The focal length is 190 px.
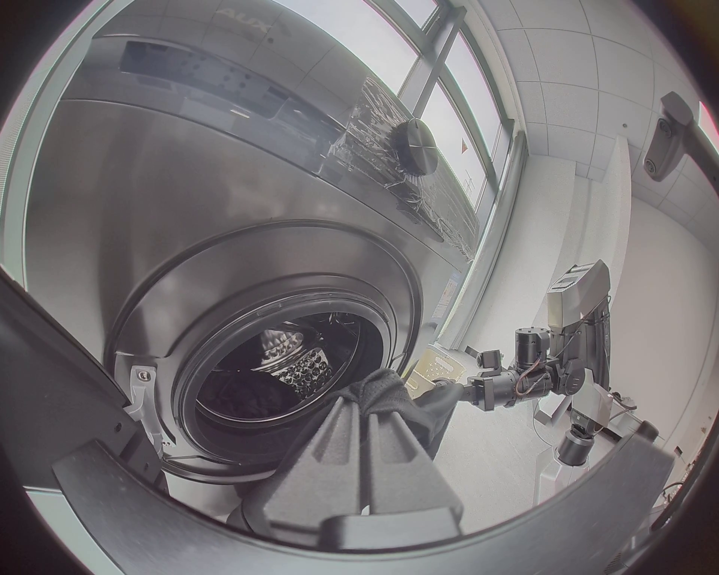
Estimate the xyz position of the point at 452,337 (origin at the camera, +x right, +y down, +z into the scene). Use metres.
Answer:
(1.067, 0.577, 2.047)

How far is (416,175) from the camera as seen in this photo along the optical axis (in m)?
0.178

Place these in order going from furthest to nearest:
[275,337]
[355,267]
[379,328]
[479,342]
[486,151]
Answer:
[479,342], [486,151], [275,337], [379,328], [355,267]

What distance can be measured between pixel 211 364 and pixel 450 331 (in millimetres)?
2269

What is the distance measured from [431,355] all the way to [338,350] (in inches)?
24.95

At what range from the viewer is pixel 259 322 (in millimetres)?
150

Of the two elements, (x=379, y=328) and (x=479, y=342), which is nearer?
(x=379, y=328)

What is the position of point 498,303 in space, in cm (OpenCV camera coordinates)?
(159.9, 18.6, 192.9)

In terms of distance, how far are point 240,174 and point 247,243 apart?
4.7 centimetres

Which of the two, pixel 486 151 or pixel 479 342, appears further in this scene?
pixel 479 342

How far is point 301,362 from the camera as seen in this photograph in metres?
0.566

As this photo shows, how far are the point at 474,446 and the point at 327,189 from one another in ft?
4.095

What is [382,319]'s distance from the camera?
26.6 centimetres

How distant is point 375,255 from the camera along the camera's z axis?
21.4 cm

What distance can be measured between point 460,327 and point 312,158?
7.620 feet

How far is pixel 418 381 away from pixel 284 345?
1.557 ft

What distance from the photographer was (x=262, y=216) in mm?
115

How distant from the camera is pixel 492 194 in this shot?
5.887 feet

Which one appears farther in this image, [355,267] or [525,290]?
[525,290]

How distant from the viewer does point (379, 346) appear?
12.29 inches

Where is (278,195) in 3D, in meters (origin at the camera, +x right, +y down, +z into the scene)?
(-0.053, -0.060, 0.116)

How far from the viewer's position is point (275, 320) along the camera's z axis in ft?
0.521

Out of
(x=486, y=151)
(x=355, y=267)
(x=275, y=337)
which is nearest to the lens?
(x=355, y=267)
